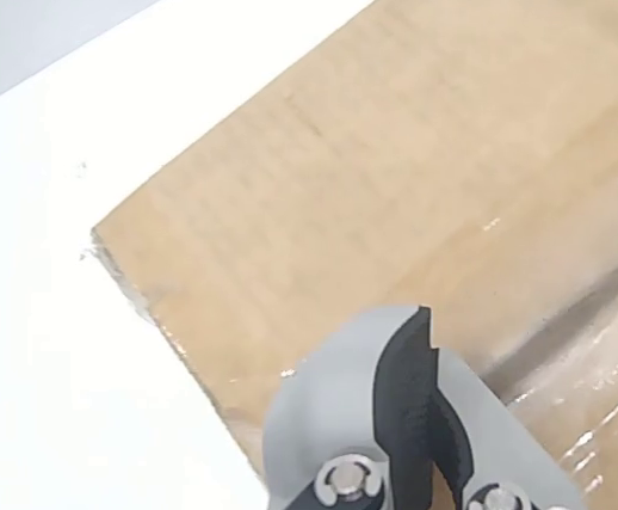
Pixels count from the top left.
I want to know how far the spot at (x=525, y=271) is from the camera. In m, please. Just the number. 0.147
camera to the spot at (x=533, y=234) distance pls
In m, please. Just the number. 0.151
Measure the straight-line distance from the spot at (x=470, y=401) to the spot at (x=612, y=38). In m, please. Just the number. 0.129
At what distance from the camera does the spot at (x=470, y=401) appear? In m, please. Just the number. 0.105
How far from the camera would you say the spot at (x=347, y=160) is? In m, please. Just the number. 0.178
